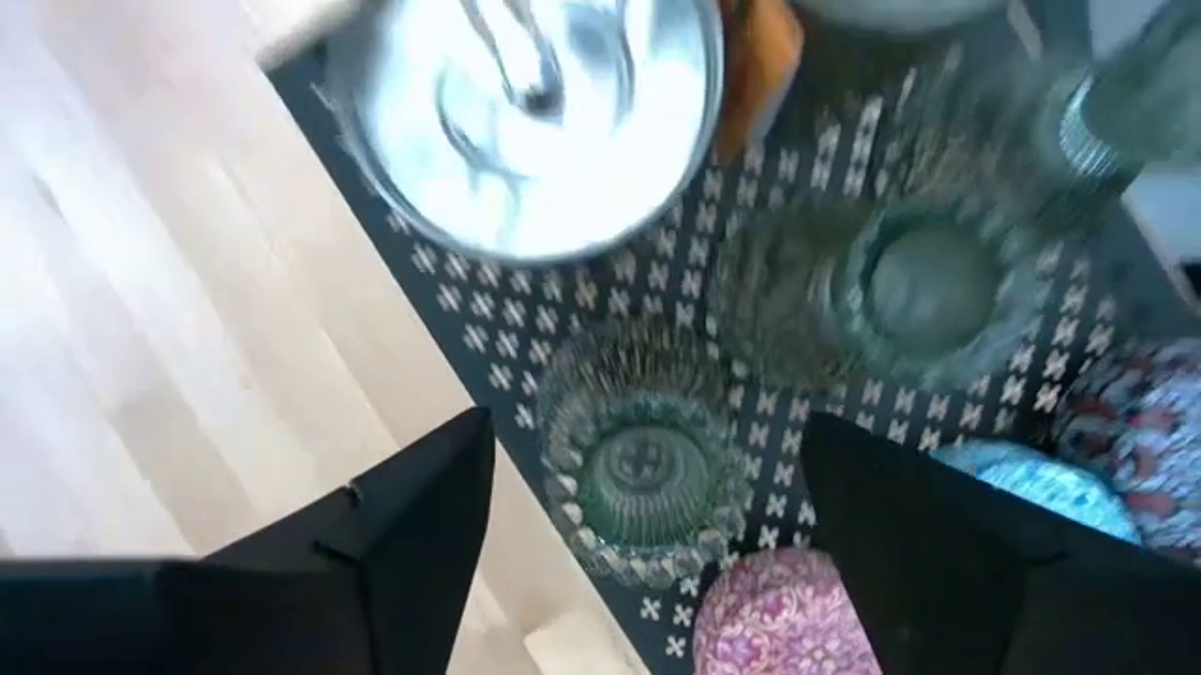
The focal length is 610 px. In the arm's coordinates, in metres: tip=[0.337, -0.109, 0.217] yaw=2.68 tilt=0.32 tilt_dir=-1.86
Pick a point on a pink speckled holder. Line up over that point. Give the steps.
Pink speckled holder: pixel (777, 621)
Spot straight below the gripper: (640, 350)
Error right in the picture ≈ 0.037 m
Error up in the picture ≈ -0.064 m
Picture right, in the arm's axes = (cos(yaw), sin(yaw)) = (cos(2.68), sin(2.68)) = (-0.895, 0.445)
Picture up, in the arm's axes = (-sin(yaw), cos(yaw)) = (-0.445, -0.895)
Move = error right × picture right + error up × picture up = 0.037 × (-0.895, 0.445) + (-0.064) × (-0.445, -0.895) = (-0.005, 0.074) m
New position = tip + move = (0.337, -0.109) + (-0.005, 0.074) = (0.332, -0.035) m
Length of the move = √((-0.005)² + 0.074²) = 0.074 m
Lined up before moving (within 0.02 m)? 0.074 ≥ 0.02, so no
